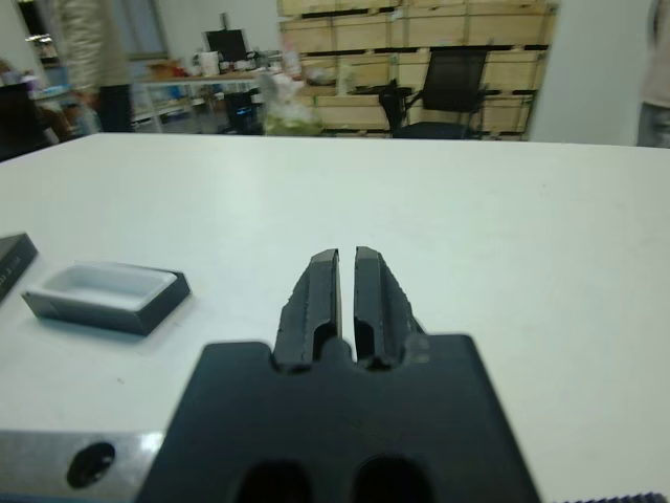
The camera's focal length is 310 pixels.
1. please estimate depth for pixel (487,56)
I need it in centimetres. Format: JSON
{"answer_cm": 204.1}
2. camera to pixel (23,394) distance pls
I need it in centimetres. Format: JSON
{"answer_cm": 16.9}
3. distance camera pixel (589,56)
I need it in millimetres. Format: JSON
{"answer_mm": 1910}
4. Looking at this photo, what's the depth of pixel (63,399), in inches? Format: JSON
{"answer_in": 6.6}
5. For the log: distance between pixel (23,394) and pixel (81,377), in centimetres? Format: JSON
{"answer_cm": 3.0}
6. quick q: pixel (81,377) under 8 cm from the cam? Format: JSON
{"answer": false}
